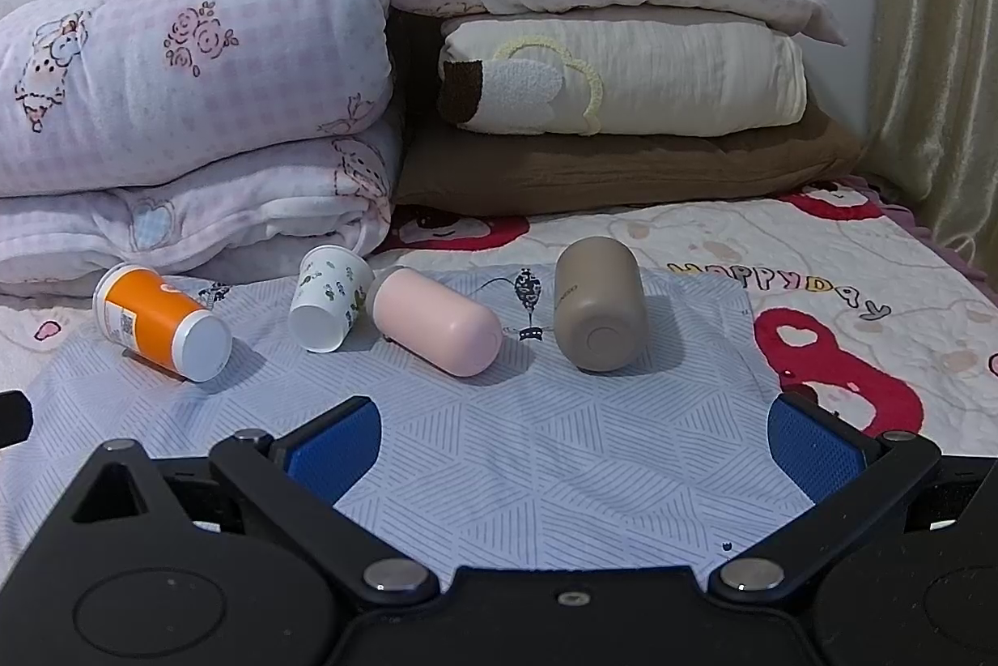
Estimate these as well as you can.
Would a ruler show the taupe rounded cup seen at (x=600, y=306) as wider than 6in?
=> No
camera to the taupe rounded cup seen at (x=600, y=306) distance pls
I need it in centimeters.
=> Estimated at 45.4cm.
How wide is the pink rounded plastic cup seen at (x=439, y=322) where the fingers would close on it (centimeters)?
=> Roughly 6.1cm.
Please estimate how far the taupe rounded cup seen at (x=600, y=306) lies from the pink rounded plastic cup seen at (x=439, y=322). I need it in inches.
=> Roughly 4.9in.
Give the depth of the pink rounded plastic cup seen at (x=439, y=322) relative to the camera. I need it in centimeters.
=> 45.9cm, roughly.
